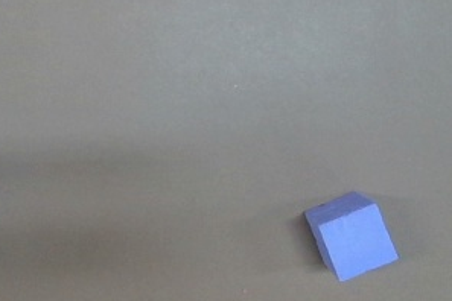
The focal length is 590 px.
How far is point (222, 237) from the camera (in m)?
0.61
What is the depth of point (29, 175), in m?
0.61
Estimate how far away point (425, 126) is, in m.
0.59
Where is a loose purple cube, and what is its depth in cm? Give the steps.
Position in the image: (352, 237)
Edge pixels: (336, 198), (366, 271)
Size in pixels = sqrt((366 - 336)**2 + (271 - 198)**2) = 79 px
Actual size ~ 7.6 cm
Distance = focal length * actual size / size in pixels = 590 * 7.6 / 79 = 56.8 cm
